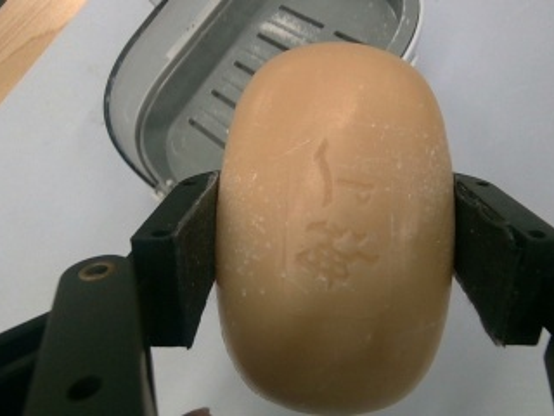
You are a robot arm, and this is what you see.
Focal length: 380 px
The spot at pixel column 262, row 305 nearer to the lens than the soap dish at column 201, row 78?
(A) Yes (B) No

(A)

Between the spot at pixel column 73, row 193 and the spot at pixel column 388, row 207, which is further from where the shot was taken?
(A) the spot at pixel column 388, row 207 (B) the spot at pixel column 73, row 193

(B)

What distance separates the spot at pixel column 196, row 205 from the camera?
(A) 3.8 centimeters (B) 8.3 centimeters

(B)

